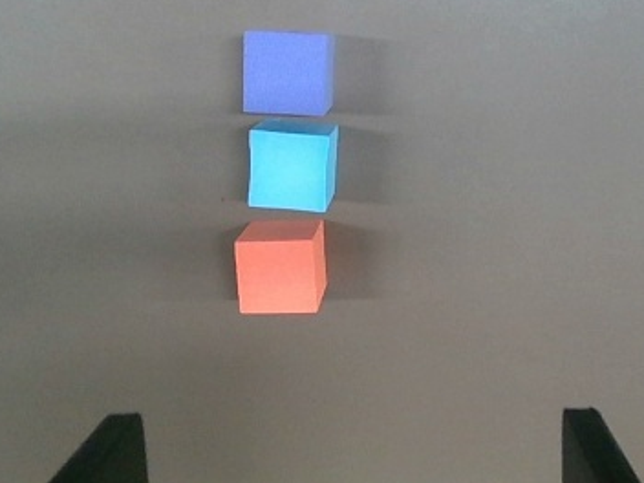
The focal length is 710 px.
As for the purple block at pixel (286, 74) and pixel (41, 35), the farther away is pixel (41, 35).
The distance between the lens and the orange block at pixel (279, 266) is 57.0 cm.
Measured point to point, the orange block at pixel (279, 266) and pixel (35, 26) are 28.2 cm apart.
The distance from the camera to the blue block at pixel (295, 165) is 54.2 cm.
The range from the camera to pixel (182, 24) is 57.6 cm.
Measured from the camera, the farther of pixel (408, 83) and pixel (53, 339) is pixel (53, 339).
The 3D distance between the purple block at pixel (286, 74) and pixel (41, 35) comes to 22.4 cm.
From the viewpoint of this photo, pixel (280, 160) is 54.3 cm away.
